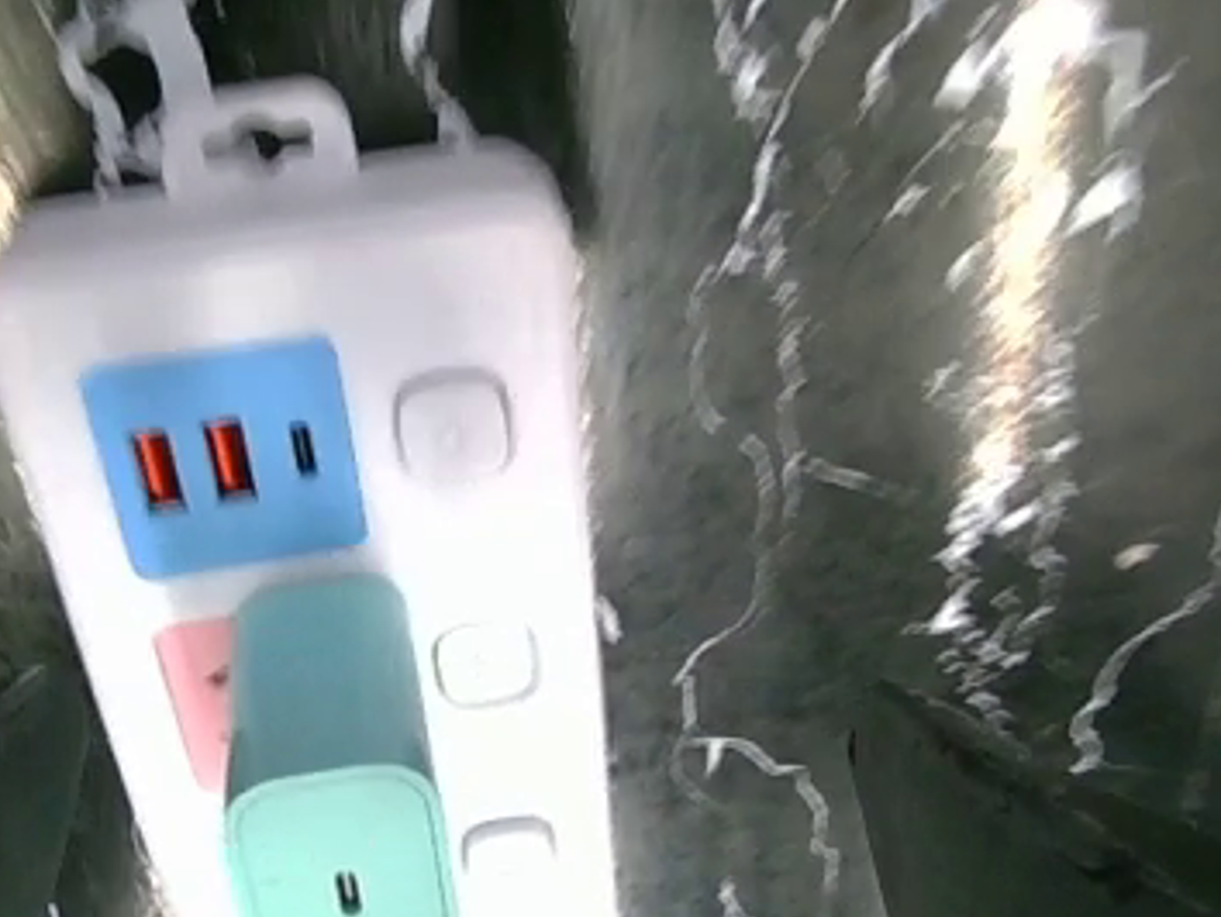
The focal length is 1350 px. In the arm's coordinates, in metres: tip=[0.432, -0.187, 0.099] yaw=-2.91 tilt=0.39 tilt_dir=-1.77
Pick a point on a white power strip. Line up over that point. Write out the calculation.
White power strip: pixel (291, 377)
Spot straight below the gripper: (412, 494)
Error right in the image ≈ -0.016 m
Error up in the image ≈ 0.019 m
Image right, in the arm's axes = (cos(yaw), sin(yaw)) = (cos(-2.91), sin(-2.91)) = (-0.973, -0.230)
Image up, in the arm's axes = (-sin(yaw), cos(yaw)) = (0.230, -0.973)
Move = error right * image right + error up * image up = -0.016 * (-0.973, -0.230) + 0.019 * (0.230, -0.973) = (0.020, -0.015) m
Target = tip + move = (0.432, -0.187) + (0.020, -0.015) = (0.452, -0.202) m
Length of the move = sqrt(0.020^2 + (-0.015)^2) = 0.025 m
Already lined up (within 0.02 m)? 0.025 >= 0.02, so no
